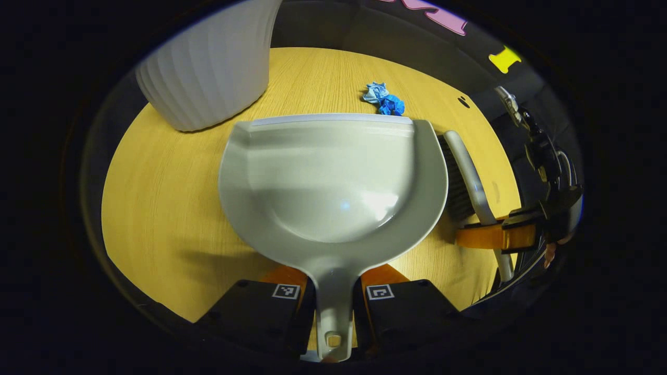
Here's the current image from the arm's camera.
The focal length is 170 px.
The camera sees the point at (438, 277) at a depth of 15.3 cm.
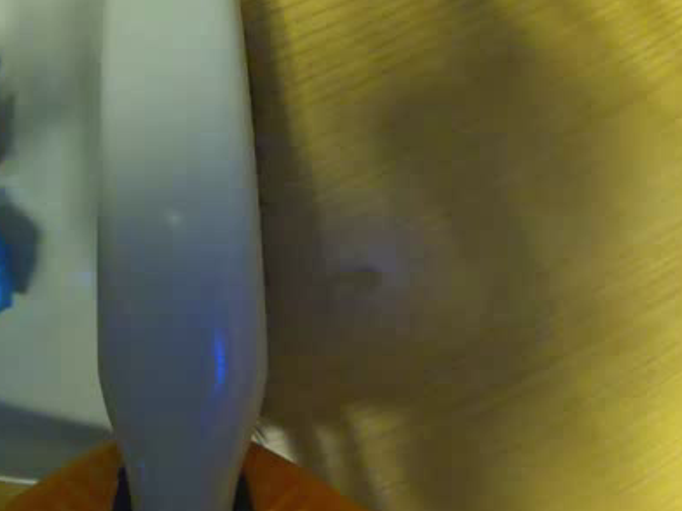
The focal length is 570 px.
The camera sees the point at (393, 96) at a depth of 15.9 cm.
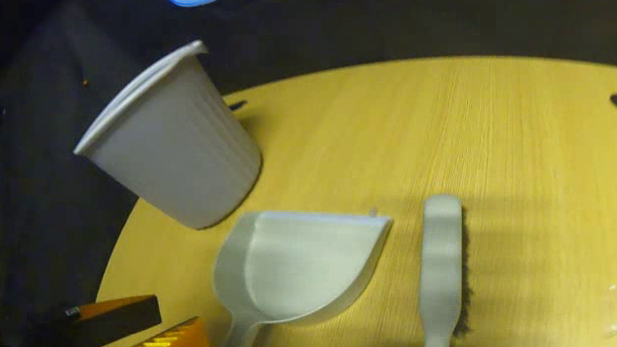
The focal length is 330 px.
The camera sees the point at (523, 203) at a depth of 20.8 cm.
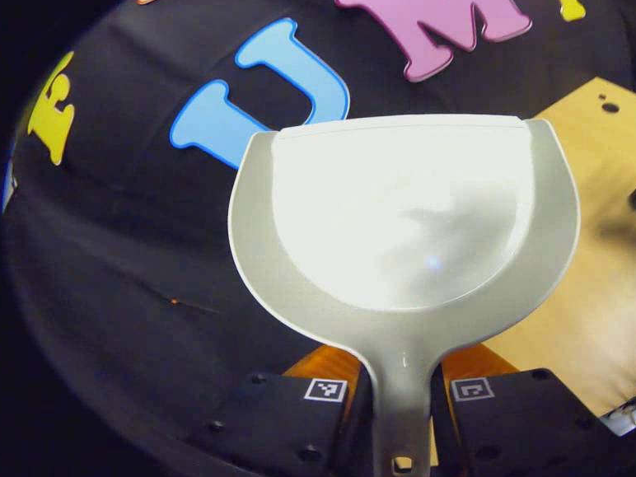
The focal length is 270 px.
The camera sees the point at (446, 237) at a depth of 13.1 cm.
